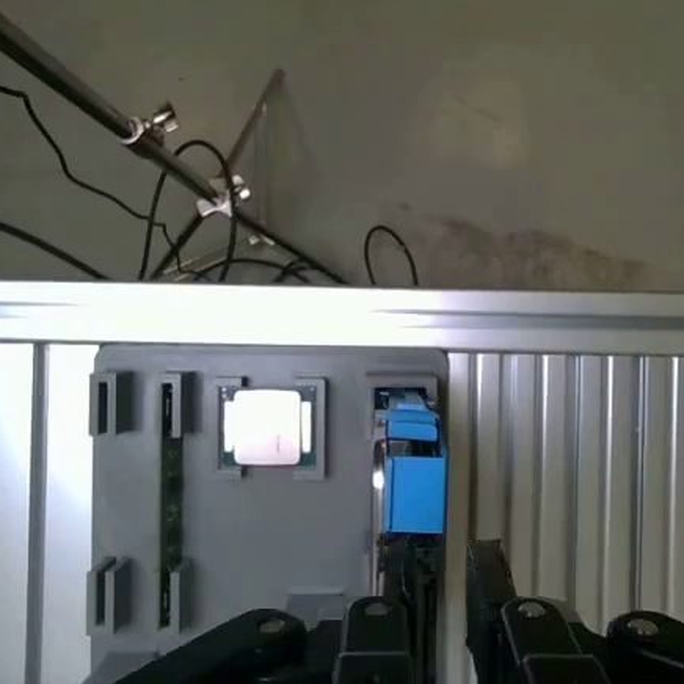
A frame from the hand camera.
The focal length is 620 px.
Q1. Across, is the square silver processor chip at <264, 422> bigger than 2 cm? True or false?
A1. true

